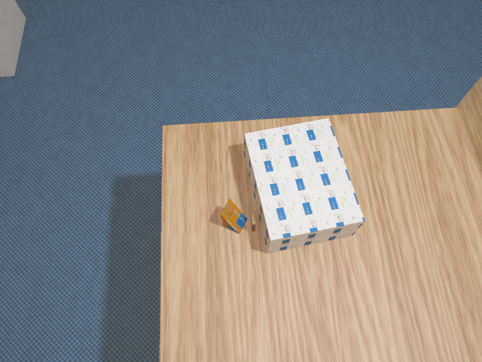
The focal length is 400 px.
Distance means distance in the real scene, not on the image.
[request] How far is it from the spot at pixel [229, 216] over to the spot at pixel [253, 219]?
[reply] About 0.05 metres
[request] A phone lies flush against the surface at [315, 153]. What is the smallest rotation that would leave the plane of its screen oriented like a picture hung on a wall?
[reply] About 90 degrees
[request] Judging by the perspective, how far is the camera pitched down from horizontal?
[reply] About 66 degrees
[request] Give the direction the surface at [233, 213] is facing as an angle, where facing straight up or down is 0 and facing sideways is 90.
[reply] About 61 degrees
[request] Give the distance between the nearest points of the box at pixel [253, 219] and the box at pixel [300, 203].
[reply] About 0.01 metres
